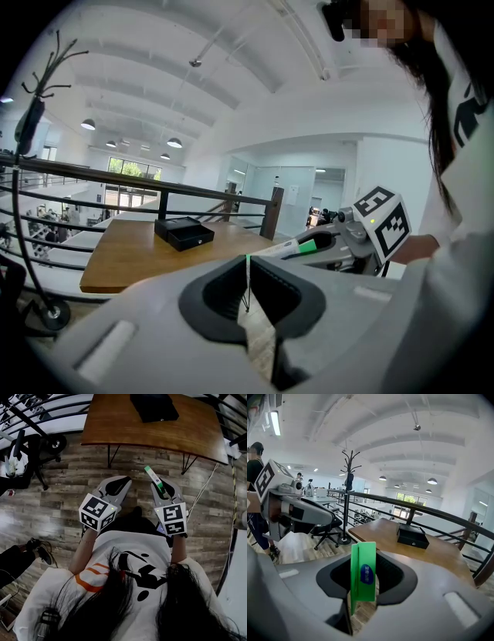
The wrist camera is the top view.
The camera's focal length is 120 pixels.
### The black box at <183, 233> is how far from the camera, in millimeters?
Depth: 588 mm.

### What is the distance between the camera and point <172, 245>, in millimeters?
Depth: 470 mm.

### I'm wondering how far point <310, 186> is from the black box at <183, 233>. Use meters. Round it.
Roughly 3.55 m.

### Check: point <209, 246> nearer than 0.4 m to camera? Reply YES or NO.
NO.

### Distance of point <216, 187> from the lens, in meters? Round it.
It's roughly 3.64 m from the lens.

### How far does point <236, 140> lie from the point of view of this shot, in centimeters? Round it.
Roughly 281 cm from the viewpoint.

